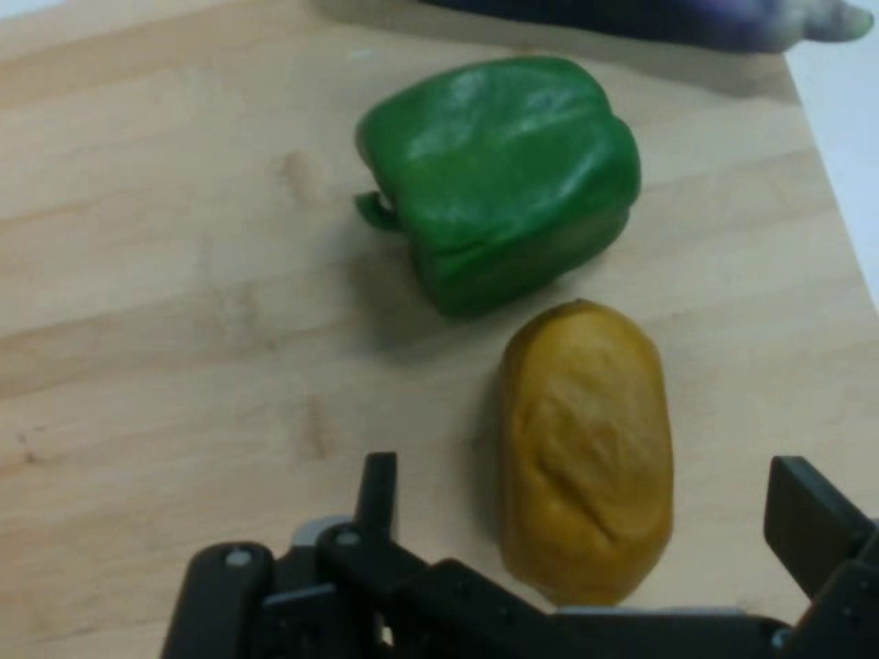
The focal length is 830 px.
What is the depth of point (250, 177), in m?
0.325
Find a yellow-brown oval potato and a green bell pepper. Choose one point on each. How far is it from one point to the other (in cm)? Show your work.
Yellow-brown oval potato: at (588, 438), depth ≈ 23.1 cm
Green bell pepper: at (500, 172), depth ≈ 24.9 cm
Difference in the image plane ≈ 8.1 cm
Depth difference = 24.9 − 23.1 = 1.8 cm
Straight-line distance = √(difference in the image plane² + depth difference²) = √(8.1² + 1.8²) = 8.3 cm
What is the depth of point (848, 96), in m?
0.309
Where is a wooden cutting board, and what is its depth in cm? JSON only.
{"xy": [164, 276], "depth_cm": 31.8}
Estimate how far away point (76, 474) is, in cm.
30.2
